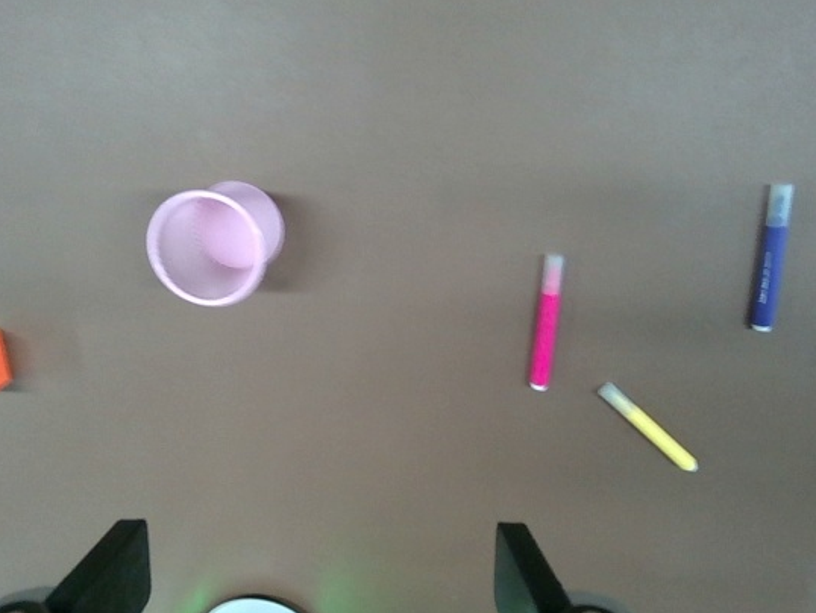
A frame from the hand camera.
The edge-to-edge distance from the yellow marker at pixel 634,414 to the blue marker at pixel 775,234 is 122 mm.
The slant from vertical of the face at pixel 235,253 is 87°.
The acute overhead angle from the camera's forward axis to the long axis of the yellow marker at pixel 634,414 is 45°.
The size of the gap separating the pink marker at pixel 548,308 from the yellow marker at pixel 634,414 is 53 mm.
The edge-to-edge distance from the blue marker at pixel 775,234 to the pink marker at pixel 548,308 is 171 mm.
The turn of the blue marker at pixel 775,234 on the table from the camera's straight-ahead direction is 0°.
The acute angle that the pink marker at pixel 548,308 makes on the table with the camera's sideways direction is 87°.
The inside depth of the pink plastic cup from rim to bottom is 94 mm.
